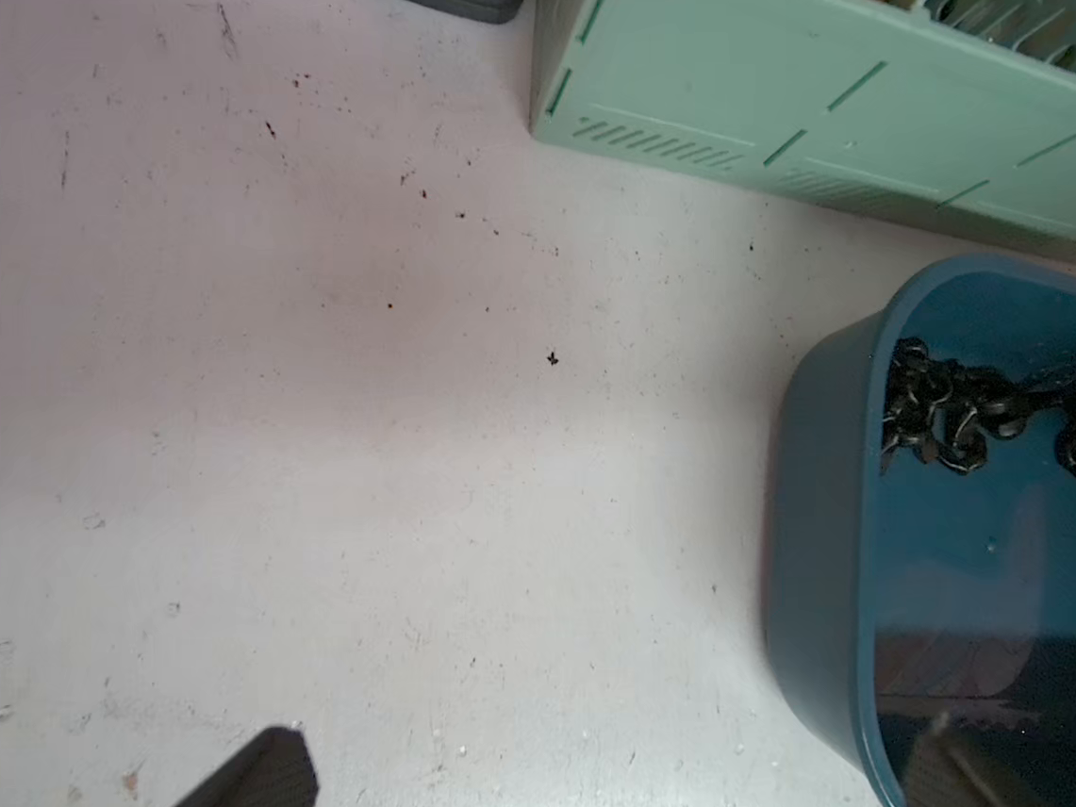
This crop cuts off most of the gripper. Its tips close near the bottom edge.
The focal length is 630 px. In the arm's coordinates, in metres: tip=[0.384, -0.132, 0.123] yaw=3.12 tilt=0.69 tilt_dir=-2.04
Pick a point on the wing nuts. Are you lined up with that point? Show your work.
Wing nuts: at (933, 426)
Spot straight below the gripper: (488, 633)
Error right in the picture ~ 0.174 m
Error up in the picture ~ 0.066 m
Picture right, in the arm's axes = (cos(yaw), sin(yaw)) = (cos(3.12), sin(3.12)) = (-1.000, 0.022)
Picture up, in the arm's axes = (-sin(yaw), cos(yaw)) = (-0.022, -1.000)
Move = error right * picture right + error up * picture up = 0.174 * (-1.000, 0.022) + 0.066 * (-0.022, -1.000) = (-0.175, -0.062) m
New position = tip + move = (0.384, -0.132) + (-0.175, -0.062) = (0.209, -0.194) m
Length of the move = sqrt((-0.175)**2 + (-0.062)**2) = 0.186 m
Lined up (within 0.02 m)? 0.186 >= 0.02, so no
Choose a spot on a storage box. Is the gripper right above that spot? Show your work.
Storage box: at (815, 558)
Spot straight below the gripper: (488, 633)
Error right in the picture ~ 0.089 m
Error up in the picture ~ 0.022 m
Picture right, in the arm's axes = (cos(yaw), sin(yaw)) = (cos(3.12), sin(3.12)) = (-1.000, 0.022)
Picture up, in the arm's axes = (-sin(yaw), cos(yaw)) = (-0.022, -1.000)
Move = error right * picture right + error up * picture up = 0.089 * (-1.000, 0.022) + 0.022 * (-0.022, -1.000) = (-0.089, -0.020) m
New position = tip + move = (0.384, -0.132) + (-0.089, -0.020) = (0.295, -0.152) m
Length of the move = sqrt((-0.089)**2 + (-0.020)**2) = 0.091 m
Lined up (within 0.02 m)? 0.091 >= 0.02, so no
